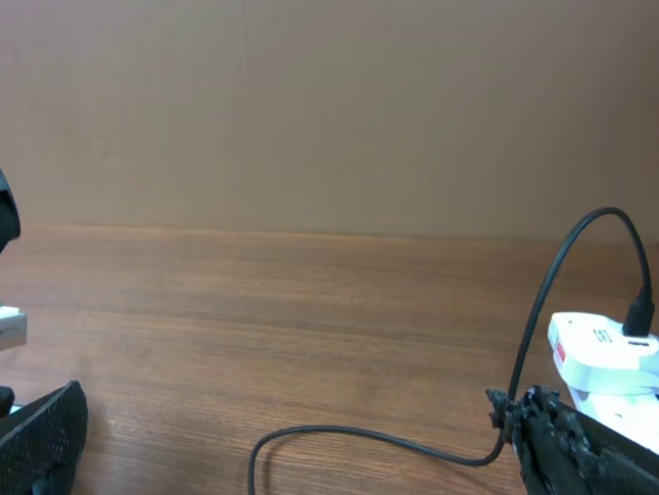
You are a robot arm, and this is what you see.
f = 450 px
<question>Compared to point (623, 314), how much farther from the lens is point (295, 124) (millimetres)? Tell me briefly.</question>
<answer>Taking point (623, 314) as the reference, point (295, 124) is farther away by 138 millimetres.</answer>
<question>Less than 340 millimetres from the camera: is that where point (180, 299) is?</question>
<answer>Nope</answer>
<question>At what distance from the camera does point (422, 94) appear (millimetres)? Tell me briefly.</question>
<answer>The range from the camera to point (422, 94) is 558 millimetres.</answer>
